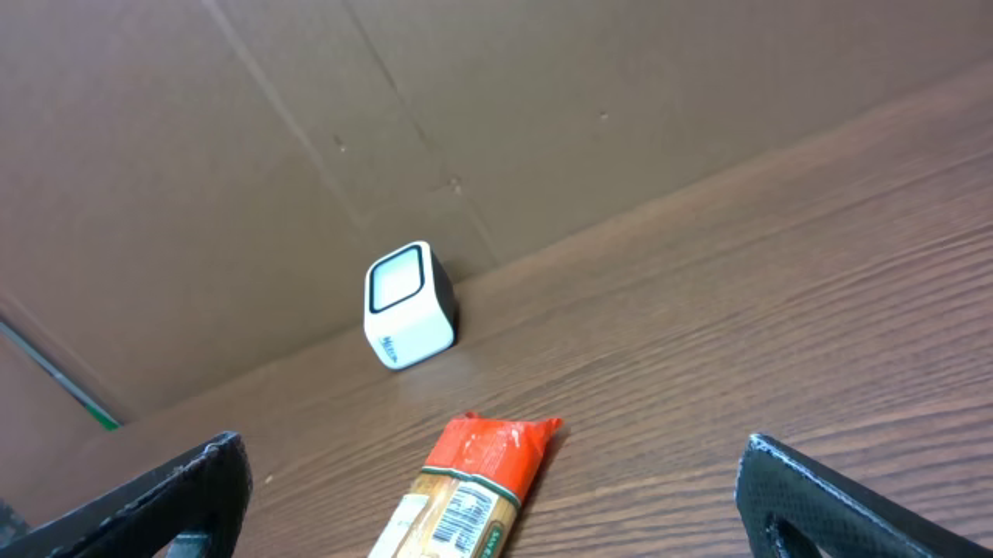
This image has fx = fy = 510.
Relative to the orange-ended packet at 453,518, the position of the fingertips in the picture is higher.
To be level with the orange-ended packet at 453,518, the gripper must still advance 14 cm.
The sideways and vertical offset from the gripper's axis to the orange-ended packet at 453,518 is 2 cm to the left and 18 cm down.
